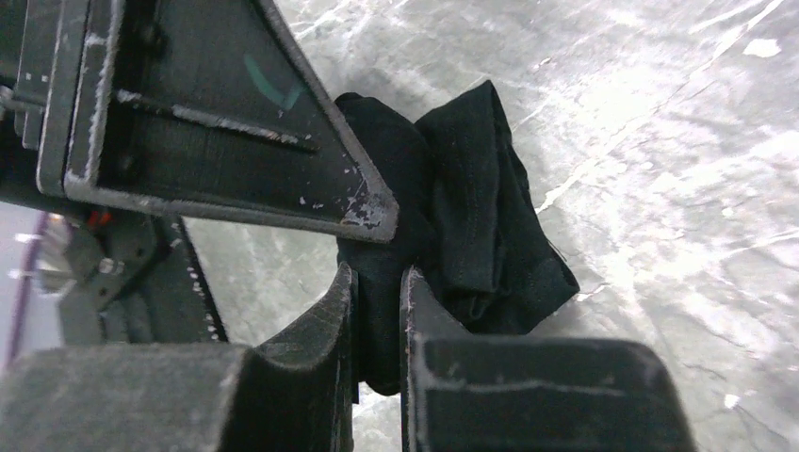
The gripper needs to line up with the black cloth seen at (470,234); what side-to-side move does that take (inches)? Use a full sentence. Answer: With respect to the gripper tips, the lateral displacement of the black cloth seen at (470,234) is 1.1 in to the right.
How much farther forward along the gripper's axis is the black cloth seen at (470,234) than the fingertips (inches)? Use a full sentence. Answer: The approach-axis offset between the TCP and the black cloth seen at (470,234) is 0.4 in.
